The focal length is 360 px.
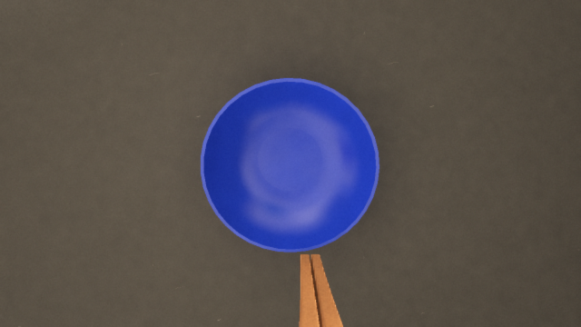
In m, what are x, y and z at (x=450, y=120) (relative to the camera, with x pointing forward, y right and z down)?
(0.366, 0.164, -0.044)

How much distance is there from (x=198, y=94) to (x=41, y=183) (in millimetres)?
199

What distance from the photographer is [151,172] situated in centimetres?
38.1

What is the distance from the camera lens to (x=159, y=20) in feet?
1.137

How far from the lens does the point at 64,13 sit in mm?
346

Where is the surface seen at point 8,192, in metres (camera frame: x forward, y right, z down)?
(0.387, -0.305, 0.031)

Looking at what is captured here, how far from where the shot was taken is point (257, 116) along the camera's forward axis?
35.4 cm

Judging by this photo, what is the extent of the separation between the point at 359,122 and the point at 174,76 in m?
0.189

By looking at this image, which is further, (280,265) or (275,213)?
(280,265)

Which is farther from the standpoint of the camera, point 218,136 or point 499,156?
point 499,156

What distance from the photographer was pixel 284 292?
411 mm

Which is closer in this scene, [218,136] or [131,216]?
[218,136]

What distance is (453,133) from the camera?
36.9cm

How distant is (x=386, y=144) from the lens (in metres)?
0.372

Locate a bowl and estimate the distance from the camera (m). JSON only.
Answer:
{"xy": [290, 164], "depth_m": 0.373}

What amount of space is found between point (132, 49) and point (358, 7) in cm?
22.5

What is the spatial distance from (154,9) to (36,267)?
0.316 m

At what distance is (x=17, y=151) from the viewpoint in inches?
14.83
